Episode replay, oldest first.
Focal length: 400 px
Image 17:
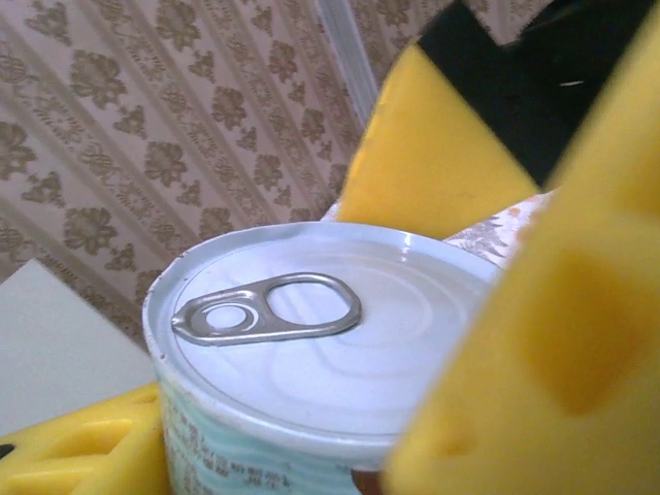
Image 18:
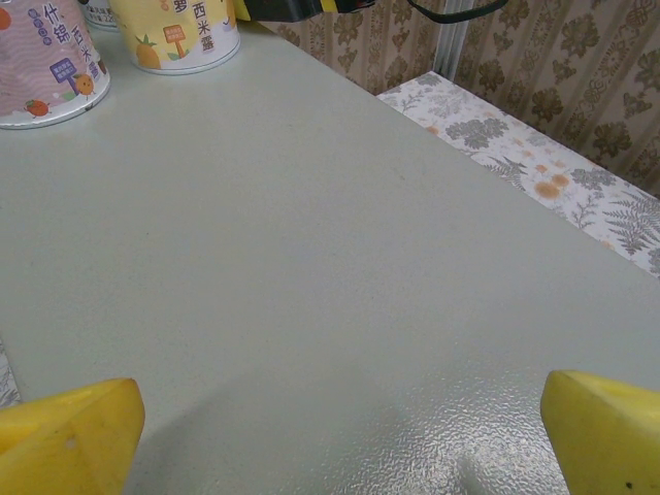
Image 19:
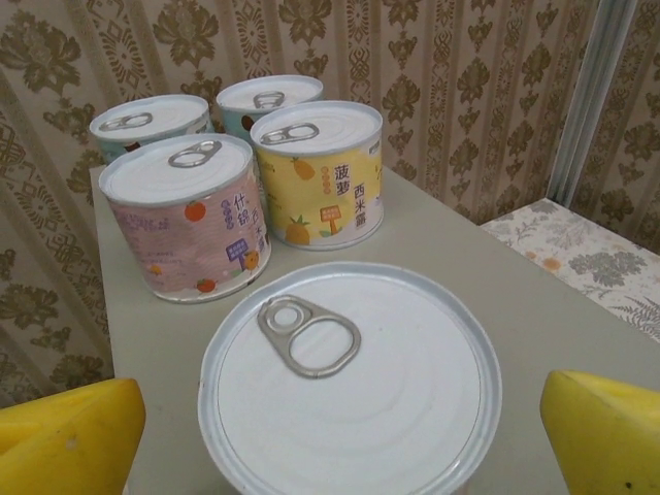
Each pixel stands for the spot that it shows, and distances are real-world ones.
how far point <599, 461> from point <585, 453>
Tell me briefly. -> Best guess: 0.4 cm.
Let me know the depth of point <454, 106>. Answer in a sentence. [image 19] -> It's 65.8 cm away.
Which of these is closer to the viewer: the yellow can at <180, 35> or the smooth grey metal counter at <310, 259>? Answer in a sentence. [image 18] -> The nearer one is the smooth grey metal counter.
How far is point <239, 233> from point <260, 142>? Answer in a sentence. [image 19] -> It comes to 5.4 cm.
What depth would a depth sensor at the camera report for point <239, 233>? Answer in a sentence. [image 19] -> That's 20.1 cm.
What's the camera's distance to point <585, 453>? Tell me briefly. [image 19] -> Close to 7.9 cm.
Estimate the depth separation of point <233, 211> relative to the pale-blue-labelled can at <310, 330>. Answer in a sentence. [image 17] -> Point <233, 211> is 63.9 cm farther back.
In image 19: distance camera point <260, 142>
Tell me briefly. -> Approximately 21.9 cm.
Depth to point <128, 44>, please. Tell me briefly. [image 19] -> Around 41.3 cm.
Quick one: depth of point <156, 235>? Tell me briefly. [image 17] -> Close to 61.3 cm.
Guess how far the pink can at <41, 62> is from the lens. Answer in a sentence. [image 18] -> It's roughly 19.8 cm from the lens.
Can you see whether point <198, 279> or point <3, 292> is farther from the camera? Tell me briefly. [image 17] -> Looks like point <3, 292>.
